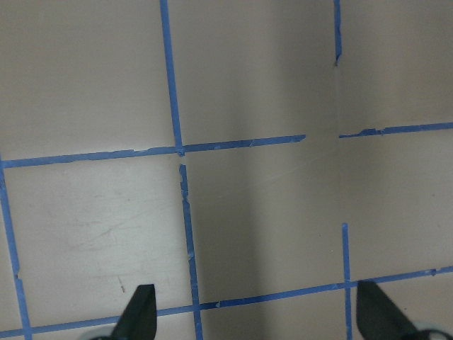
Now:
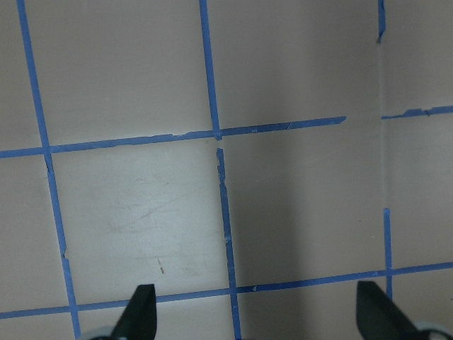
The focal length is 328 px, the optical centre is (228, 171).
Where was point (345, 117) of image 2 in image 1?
[304, 135]
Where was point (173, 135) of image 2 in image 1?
[135, 151]
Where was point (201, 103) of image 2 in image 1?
[164, 119]
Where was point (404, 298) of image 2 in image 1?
hidden
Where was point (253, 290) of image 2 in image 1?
[217, 307]
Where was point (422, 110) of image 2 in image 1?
[376, 130]
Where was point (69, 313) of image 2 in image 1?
[22, 336]
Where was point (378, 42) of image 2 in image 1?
[335, 66]
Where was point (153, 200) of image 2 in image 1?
[114, 217]
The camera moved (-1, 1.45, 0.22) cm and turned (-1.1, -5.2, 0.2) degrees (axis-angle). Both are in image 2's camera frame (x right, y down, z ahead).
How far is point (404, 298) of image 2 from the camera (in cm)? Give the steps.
Same point in image 1: hidden, so can't triangulate
Estimated depth ~ 51.3 cm
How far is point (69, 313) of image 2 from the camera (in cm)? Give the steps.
Same point in image 1: (22, 336)
Lens distortion: small
With the camera's turn undone = (22, 336) rotated by (1.1, 5.2, -0.2) degrees = (64, 321)
Parallax in y = 321 - 313 = 8 px, too small to triangulate
Estimated depth ~ 49.4 cm
